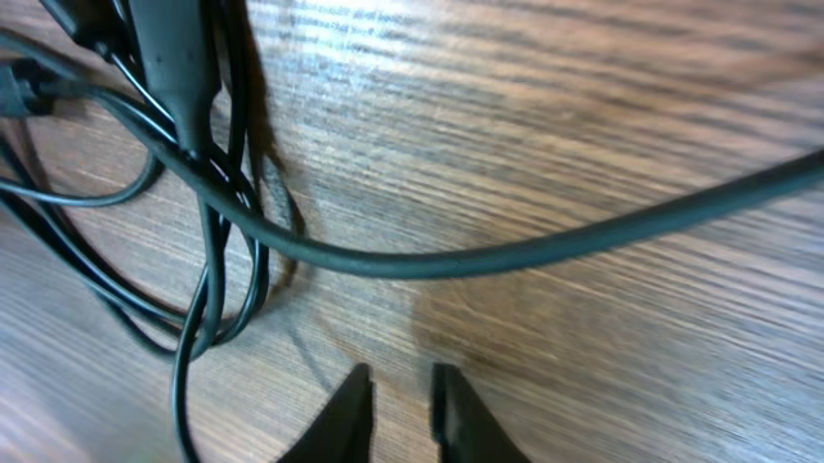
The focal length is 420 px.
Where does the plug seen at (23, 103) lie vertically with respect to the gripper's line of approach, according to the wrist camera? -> Jog 5.6 cm up.
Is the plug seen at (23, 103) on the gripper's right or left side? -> Left!
